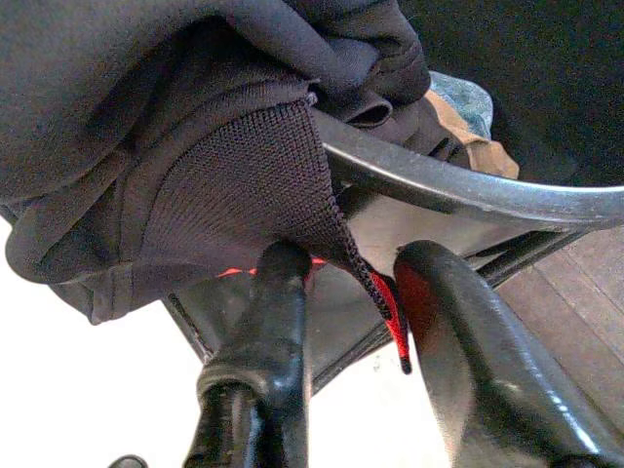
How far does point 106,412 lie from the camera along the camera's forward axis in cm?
63.3

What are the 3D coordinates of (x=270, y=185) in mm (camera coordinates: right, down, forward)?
(-10, -10, 89)

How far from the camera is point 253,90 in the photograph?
8.3 cm

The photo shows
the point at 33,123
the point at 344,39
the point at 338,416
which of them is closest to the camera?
the point at 33,123

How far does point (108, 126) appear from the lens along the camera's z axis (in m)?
0.087

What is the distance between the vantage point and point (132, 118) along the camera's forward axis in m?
0.089

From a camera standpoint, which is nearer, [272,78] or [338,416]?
[272,78]

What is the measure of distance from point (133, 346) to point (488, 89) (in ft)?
2.144

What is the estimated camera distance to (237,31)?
0.077 metres

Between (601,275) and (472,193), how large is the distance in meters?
0.547

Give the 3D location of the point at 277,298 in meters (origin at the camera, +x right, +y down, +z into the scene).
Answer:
(-0.007, 0.013, 0.073)

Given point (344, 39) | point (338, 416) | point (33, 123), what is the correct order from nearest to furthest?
point (33, 123) → point (344, 39) → point (338, 416)

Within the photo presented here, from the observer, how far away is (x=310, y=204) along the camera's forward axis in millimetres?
88

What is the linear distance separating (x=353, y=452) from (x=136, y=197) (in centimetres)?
68.5

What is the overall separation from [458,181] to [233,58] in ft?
0.196

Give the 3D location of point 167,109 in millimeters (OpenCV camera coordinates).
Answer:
(-34, -28, 90)

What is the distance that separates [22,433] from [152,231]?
70.3 centimetres

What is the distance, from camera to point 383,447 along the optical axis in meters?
0.672

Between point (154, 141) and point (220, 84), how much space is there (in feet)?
0.078

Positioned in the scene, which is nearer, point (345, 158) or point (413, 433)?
point (345, 158)

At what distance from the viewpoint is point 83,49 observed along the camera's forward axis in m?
0.068

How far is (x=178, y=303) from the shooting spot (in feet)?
1.133

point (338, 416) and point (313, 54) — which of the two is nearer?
point (313, 54)
